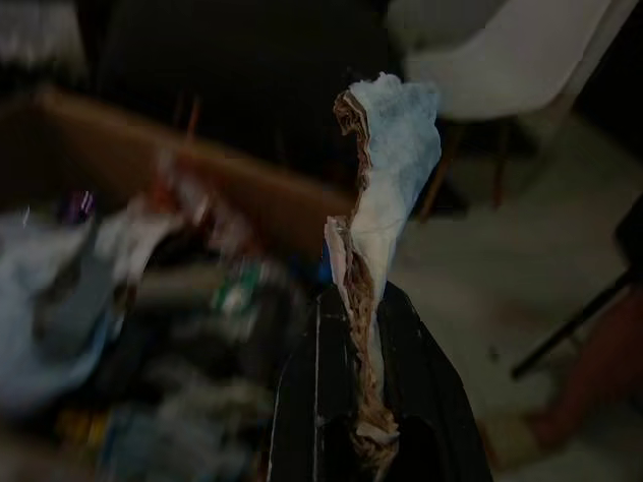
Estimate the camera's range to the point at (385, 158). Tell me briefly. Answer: About 100 millimetres.
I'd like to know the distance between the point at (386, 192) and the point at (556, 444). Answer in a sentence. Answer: That's roughly 1037 millimetres.
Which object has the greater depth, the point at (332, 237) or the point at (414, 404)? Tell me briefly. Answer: Probably the point at (332, 237).
